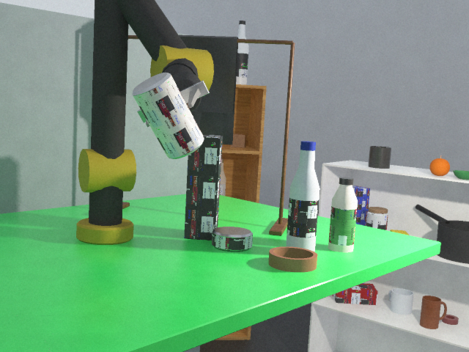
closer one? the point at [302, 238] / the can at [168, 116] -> The can at [168, 116].
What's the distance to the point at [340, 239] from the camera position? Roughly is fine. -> 119 cm.
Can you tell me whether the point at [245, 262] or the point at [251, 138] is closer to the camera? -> The point at [245, 262].
